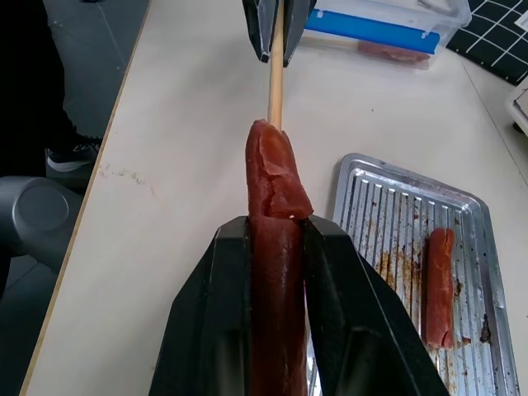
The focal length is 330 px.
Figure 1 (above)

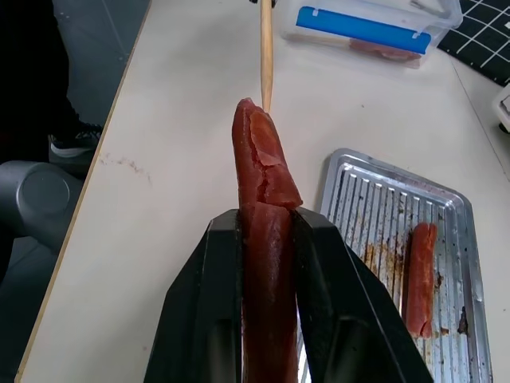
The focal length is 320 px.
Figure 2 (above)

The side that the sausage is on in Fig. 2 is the right.
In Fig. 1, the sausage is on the right.
